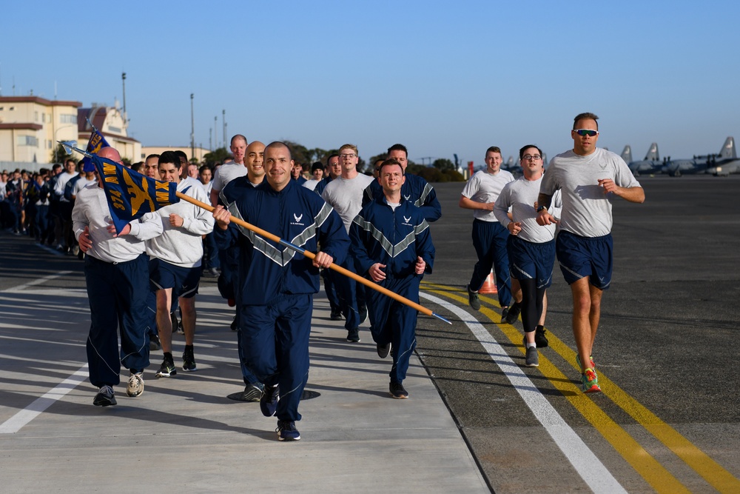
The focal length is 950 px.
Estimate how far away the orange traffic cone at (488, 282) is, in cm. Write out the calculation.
Opposite edges: (492, 270), (492, 294)
Real size ~ 34.1 cm
Apparent size = 294 - 270 = 24 px
Depth = focal length * real size / apparent size = 950 * 34.1 / 24 = 1349.8 cm
